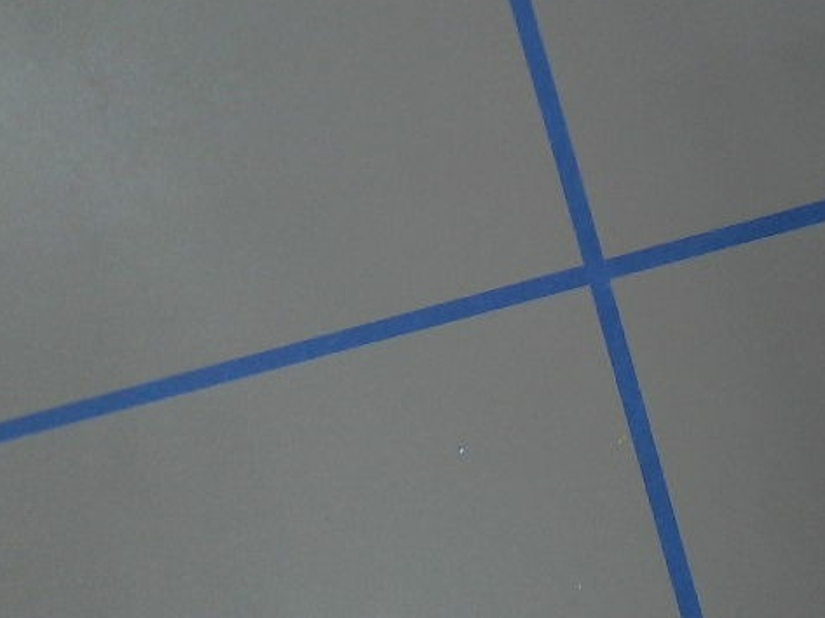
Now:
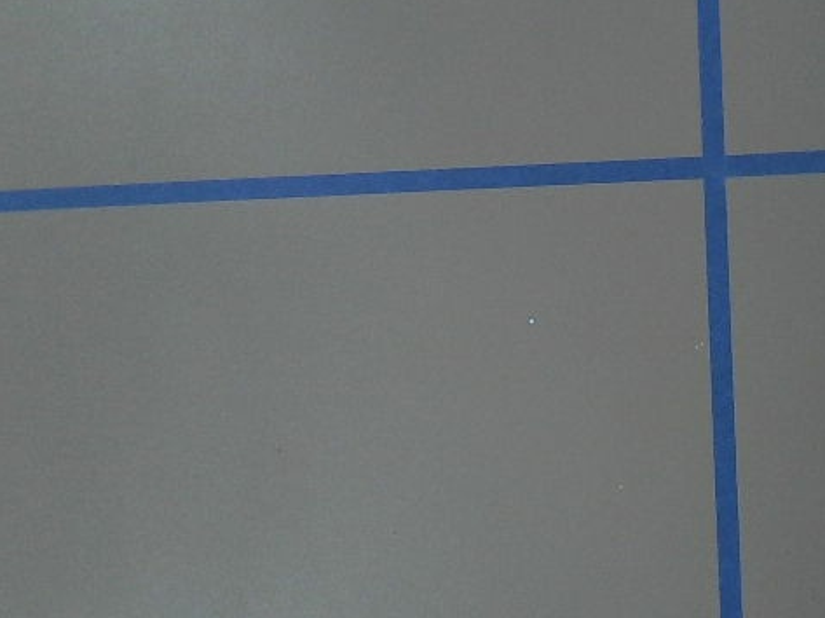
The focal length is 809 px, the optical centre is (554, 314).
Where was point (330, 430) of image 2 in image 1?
[298, 593]
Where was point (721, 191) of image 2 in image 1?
[608, 292]
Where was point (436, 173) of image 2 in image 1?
[344, 334]
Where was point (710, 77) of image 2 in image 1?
[575, 191]
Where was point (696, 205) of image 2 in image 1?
[589, 310]
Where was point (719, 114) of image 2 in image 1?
[590, 222]
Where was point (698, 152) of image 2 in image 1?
[579, 262]
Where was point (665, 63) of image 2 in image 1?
[530, 187]
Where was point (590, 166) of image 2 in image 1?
[483, 296]
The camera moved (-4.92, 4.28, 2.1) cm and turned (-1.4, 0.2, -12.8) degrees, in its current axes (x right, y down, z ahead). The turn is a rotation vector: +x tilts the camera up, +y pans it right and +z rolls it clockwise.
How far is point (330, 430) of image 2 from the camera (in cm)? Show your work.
Match in image 1: (298, 593)
Lens distortion: small
With the camera's turn undone = (298, 593) rotated by (1.4, -0.2, 12.8) degrees = (244, 508)
Disparity in x = 244 - 330 = -86 px
Pixels from centre = 244 - 554 = -310 px
Depth = (focal length · move right - pixels from centre · move ahead) / disparity = (809 · (-4.92) - (-310) · 2.1) / (-86) = (-3980.28 - (-651)) / (-86) = -3329.28 / (-86) = 38.7 cm
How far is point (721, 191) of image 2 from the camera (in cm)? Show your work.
Match in image 1: (608, 292)
Lens distortion: small
With the camera's turn undone = (608, 292) rotated by (1.4, -0.2, 12.8) degrees = (611, 285)
Disparity in x = 611 - 721 = -110 px
Pixels from centre = 611 - 554 = 57 px
Depth = (focal length · move right - pixels from centre · move ahead) / disparity = (809 · (-4.92) - 57 · 2.1) / (-110) = (-3980.28 - 119.7) / (-110) = -4099.98 / (-110) = 37.3 cm
